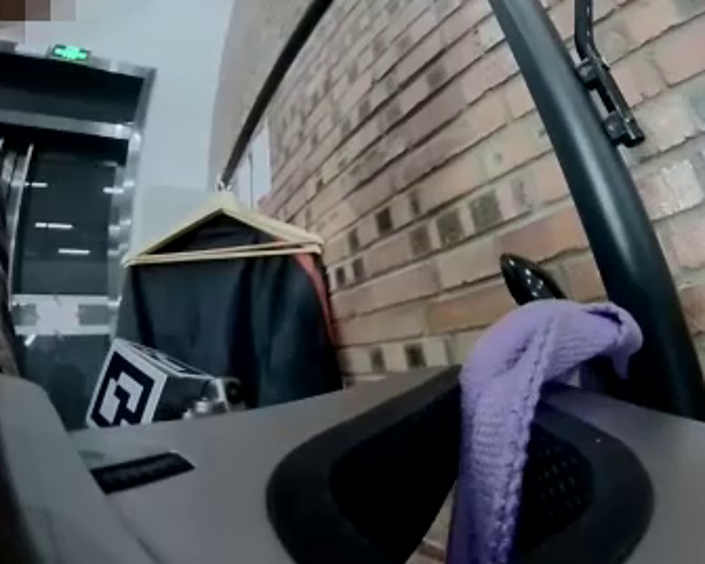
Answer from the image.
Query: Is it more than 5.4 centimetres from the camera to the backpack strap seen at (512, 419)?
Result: Yes
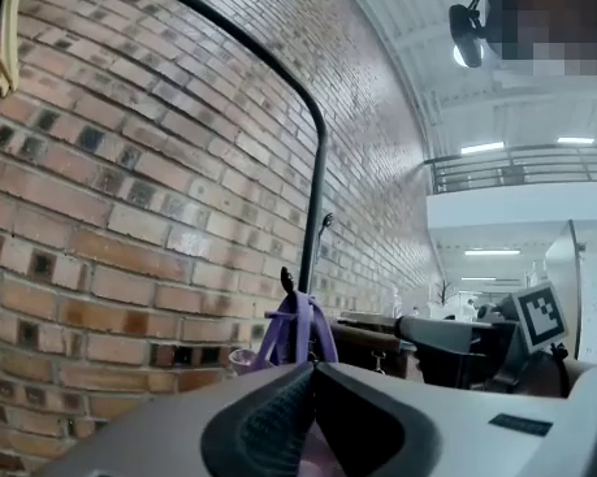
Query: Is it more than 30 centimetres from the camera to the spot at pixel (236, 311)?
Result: Yes
